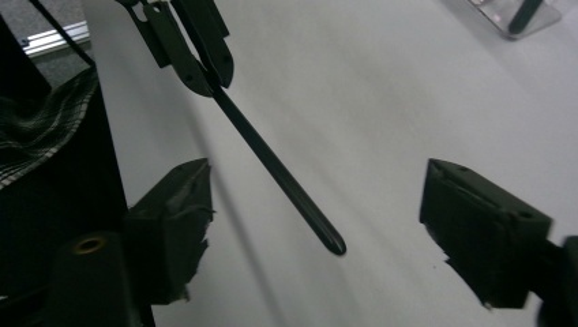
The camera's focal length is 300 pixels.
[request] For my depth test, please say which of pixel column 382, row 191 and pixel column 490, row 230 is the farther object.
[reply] pixel column 382, row 191
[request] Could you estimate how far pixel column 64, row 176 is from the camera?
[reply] 24.2 centimeters
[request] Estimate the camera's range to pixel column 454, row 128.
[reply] 20.5 centimeters
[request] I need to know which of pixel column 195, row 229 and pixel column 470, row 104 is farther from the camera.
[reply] pixel column 470, row 104
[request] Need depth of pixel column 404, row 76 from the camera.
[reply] 22.1 centimeters
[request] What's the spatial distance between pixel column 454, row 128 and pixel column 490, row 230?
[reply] 16.2 centimeters
